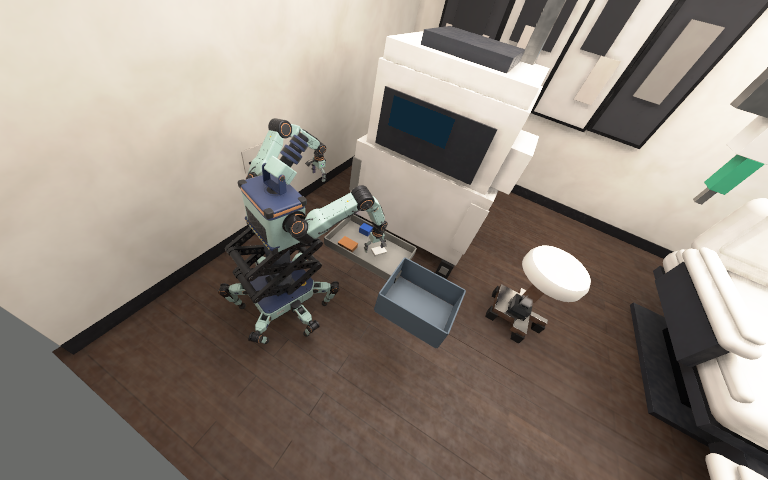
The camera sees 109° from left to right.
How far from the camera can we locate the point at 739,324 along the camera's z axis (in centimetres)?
157.2

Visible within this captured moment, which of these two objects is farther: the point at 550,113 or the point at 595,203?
the point at 595,203

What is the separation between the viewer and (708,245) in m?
2.261

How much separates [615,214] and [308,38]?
3.871 metres

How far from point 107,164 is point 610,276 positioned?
421.5 cm

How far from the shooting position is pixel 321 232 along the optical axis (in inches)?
51.75

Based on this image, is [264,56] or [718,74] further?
[718,74]

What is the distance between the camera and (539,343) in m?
2.257

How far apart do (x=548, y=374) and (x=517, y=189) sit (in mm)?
2500

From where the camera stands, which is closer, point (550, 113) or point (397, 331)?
point (397, 331)

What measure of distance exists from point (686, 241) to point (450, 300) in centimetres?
353.0

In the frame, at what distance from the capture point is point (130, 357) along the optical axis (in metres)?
1.661

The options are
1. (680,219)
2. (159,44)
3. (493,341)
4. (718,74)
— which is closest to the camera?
(159,44)

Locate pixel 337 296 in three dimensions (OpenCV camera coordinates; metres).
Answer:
(-0.371, 0.451, 2.212)

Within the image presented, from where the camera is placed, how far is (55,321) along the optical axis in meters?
1.453

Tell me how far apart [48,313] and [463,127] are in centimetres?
247.4

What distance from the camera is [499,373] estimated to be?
6.622 ft

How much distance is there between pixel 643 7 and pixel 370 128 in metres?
2.609

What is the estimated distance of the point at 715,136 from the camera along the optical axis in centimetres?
265.2

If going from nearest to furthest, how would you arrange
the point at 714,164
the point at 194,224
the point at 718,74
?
the point at 194,224
the point at 718,74
the point at 714,164

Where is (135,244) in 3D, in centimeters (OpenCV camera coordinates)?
(-146.2, 2.6, 163.0)

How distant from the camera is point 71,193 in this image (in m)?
1.267

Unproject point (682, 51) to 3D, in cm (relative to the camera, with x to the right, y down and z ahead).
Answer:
(257.6, -162.7, 239.1)
